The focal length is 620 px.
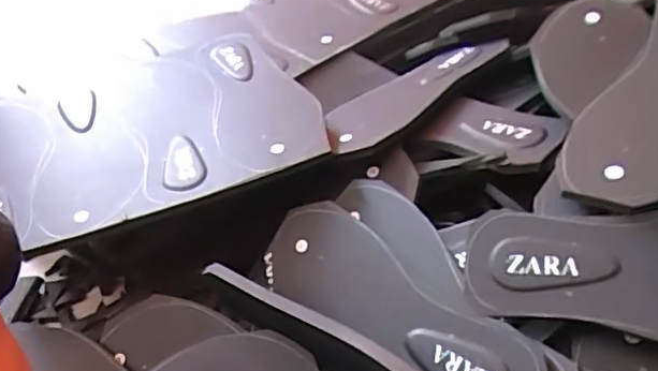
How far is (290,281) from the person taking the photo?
0.539 m

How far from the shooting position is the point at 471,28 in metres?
0.665

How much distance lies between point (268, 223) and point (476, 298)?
10.13 inches

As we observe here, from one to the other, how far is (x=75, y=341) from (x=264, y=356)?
7.11 inches

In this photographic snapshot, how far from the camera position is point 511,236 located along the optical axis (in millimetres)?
446

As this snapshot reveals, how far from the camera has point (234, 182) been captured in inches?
20.20

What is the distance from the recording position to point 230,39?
2.270 feet

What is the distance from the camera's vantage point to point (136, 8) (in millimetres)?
833

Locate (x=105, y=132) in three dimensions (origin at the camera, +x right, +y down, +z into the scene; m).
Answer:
(-0.219, -0.052, 0.599)

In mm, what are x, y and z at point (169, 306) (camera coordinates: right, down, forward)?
(-139, 105, 524)

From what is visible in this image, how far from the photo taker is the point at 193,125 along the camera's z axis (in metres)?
0.603

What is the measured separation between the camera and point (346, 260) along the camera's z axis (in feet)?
1.684

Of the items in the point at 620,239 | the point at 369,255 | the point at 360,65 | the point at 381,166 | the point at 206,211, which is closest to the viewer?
the point at 620,239

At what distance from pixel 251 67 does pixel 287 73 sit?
1.47 inches

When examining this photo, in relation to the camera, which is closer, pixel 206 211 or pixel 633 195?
pixel 633 195

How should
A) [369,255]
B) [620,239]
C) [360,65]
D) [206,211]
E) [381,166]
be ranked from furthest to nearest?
[360,65]
[206,211]
[381,166]
[369,255]
[620,239]

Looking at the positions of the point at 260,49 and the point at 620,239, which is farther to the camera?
the point at 260,49

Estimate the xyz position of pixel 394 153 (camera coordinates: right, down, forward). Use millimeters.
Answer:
(58, -28, 559)

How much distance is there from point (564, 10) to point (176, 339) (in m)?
0.439

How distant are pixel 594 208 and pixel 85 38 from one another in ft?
2.674

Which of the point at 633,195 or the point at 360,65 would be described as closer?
the point at 633,195

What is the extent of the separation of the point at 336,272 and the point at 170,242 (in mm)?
195

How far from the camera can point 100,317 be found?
59.5 cm
